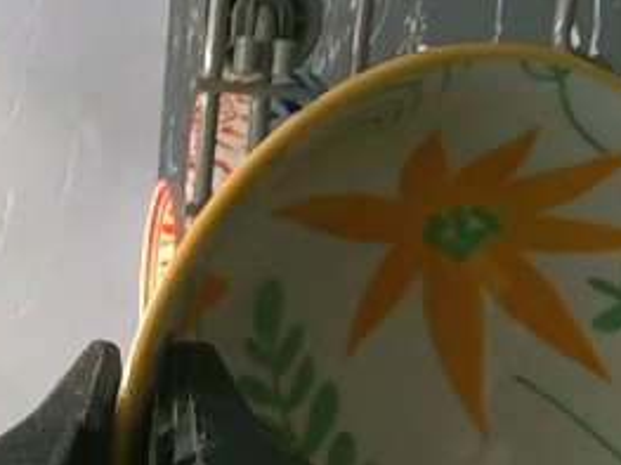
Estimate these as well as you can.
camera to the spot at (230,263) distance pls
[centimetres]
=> The camera is 14.7 centimetres from the spot at (230,263).
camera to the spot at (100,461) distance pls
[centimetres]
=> The camera is 11.3 centimetres from the spot at (100,461).
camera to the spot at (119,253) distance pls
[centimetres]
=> The camera is 92.5 centimetres from the spot at (119,253).
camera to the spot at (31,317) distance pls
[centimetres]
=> The camera is 91.5 centimetres from the spot at (31,317).
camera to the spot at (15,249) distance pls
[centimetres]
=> The camera is 89.4 centimetres from the spot at (15,249).
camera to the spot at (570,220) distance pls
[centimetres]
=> The camera is 16.8 centimetres from the spot at (570,220).
